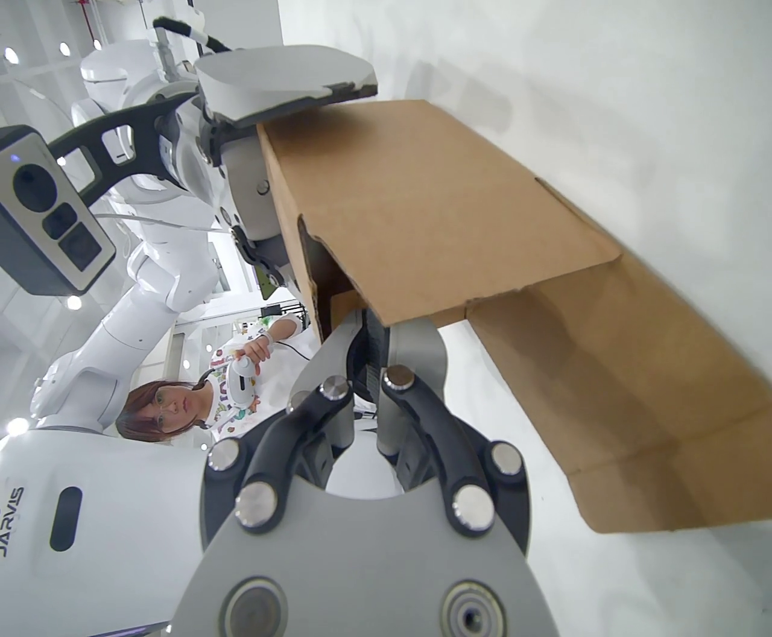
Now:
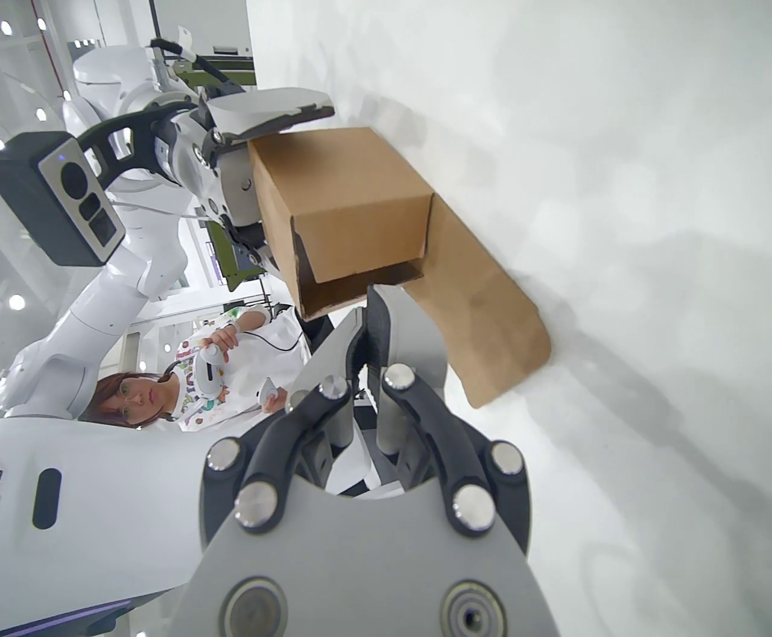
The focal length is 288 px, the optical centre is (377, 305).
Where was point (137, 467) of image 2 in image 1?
[159, 490]
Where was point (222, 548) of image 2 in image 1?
on the gripper
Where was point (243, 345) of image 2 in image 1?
[275, 356]
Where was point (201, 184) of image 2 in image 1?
[210, 190]
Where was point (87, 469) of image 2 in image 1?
[107, 491]
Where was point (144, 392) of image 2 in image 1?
[178, 400]
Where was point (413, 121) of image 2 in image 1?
[488, 90]
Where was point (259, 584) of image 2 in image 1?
on the gripper
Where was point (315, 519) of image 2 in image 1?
on the gripper
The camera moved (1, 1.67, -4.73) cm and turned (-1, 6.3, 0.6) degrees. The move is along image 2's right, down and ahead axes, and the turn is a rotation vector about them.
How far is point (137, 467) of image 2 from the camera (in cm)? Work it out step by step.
Match in image 1: (159, 490)
Lens distortion: too large to triangulate
Depth ≈ 37.2 cm
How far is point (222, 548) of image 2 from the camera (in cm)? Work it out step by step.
Match in image 1: it moves with the camera, so can't triangulate
Depth ≈ 5.0 cm
